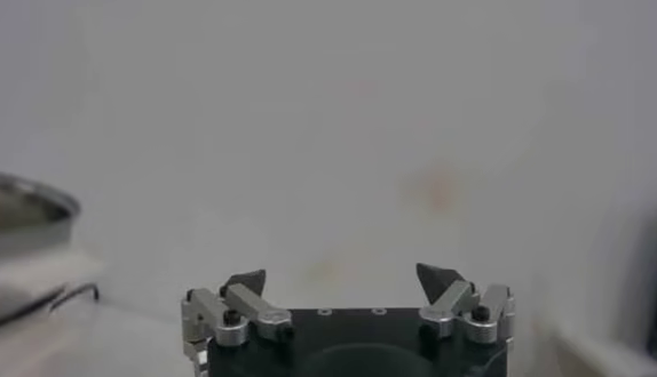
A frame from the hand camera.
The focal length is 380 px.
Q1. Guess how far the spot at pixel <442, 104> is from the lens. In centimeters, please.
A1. 59.5 cm

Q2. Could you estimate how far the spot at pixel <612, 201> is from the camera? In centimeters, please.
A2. 59.5 cm

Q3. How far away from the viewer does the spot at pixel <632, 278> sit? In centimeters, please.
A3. 60.4 cm

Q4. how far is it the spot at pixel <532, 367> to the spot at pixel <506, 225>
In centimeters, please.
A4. 24.3 cm

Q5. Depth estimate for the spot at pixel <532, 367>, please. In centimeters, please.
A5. 62.7 cm

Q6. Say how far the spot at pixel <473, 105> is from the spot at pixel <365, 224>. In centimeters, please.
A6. 25.3 cm

